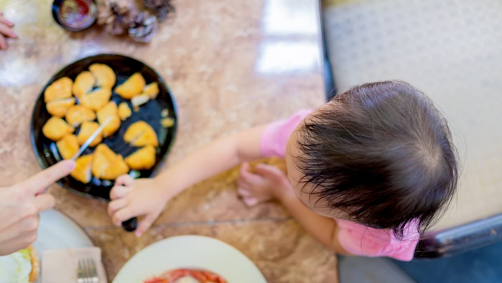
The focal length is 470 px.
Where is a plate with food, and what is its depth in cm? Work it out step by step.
Position in the image: (96, 105)
Edge pixels: (33, 149), (171, 97)
Size in the image = √((171 - 33)² + (149 - 97)²) = 147 px
Real size ≈ 19.0 cm
Distance from the camera = focal length · real size / size in the image = 470 · 19.0 / 147 = 60.7 cm
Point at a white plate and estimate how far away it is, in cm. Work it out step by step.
Position in the image: (59, 233)
Edge pixels: (38, 230), (90, 239)
Size in the image = √((90 - 38)² + (239 - 230)²) = 53 px
Real size ≈ 6.3 cm
Distance from the camera = focal length · real size / size in the image = 470 · 6.3 / 53 = 55.9 cm
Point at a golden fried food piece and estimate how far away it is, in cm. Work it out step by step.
Position in the image: (108, 163)
Edge pixels: (93, 152), (122, 174)
Size in the image = √((122 - 93)² + (174 - 152)²) = 36 px
Real size ≈ 4.5 cm
Distance from the camera = focal length · real size / size in the image = 470 · 4.5 / 36 = 58.8 cm
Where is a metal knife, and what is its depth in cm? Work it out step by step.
Position in the image: (91, 138)
Edge pixels: (72, 159), (111, 116)
Size in the image = √((111 - 72)² + (159 - 116)²) = 58 px
Real size ≈ 7.3 cm
Distance from the camera = focal length · real size / size in the image = 470 · 7.3 / 58 = 59.2 cm
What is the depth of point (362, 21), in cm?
76.8
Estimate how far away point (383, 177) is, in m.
0.43
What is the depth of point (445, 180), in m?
0.44
